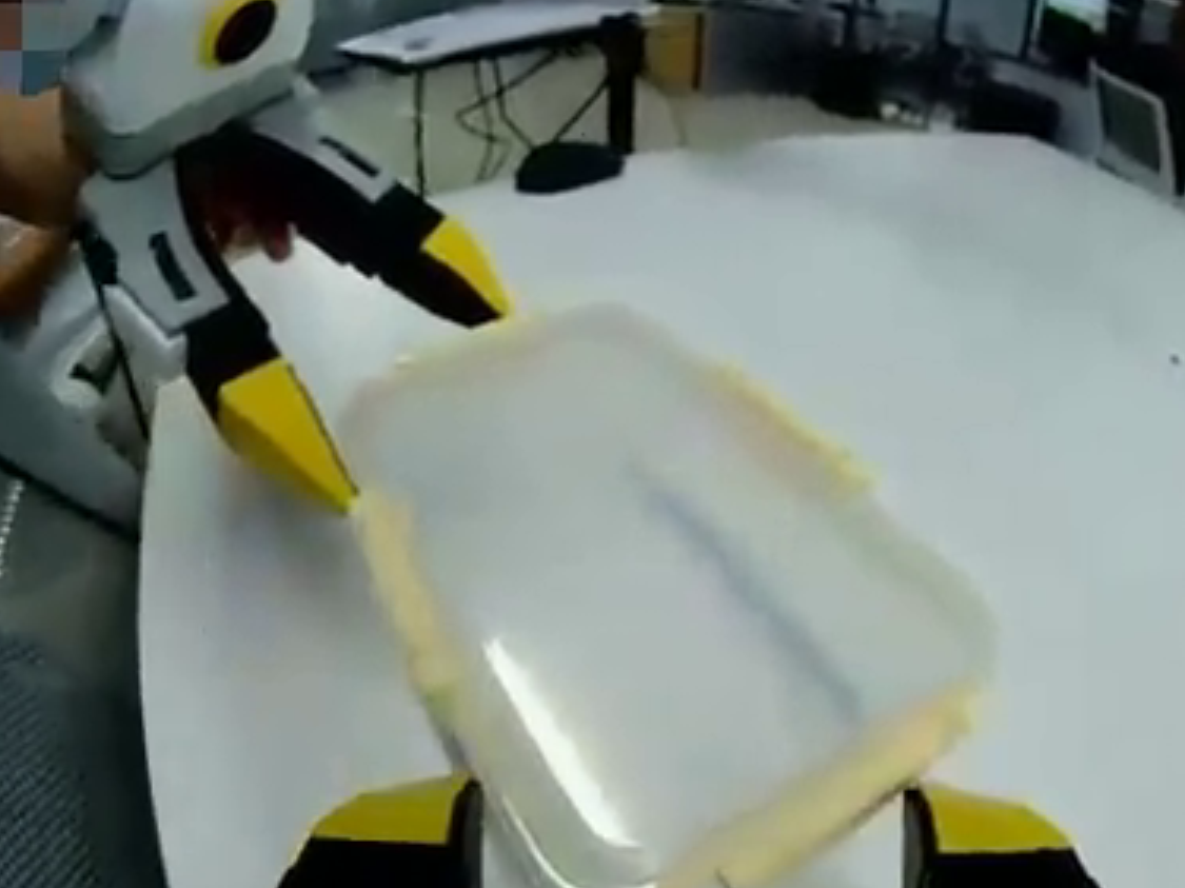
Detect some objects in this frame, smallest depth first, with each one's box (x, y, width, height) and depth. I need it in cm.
1. black computer mouse: [515, 142, 111, 54], 51.2 cm
2. white chair: [1090, 66, 86, 133], 163.3 cm

